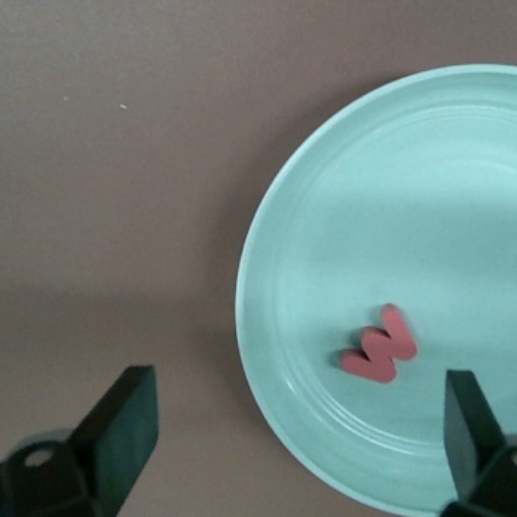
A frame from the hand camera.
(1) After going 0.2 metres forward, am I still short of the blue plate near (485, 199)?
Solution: no
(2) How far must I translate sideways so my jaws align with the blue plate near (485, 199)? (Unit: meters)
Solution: right: 0.075
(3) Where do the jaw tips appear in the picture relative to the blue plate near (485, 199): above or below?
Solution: below
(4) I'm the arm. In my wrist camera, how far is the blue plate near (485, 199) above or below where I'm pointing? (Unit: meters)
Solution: up: 0.040
